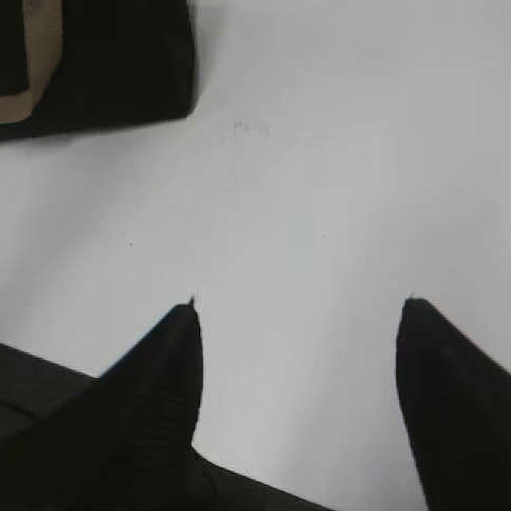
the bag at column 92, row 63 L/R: left
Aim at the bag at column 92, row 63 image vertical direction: up
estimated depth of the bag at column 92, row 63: 42.1cm
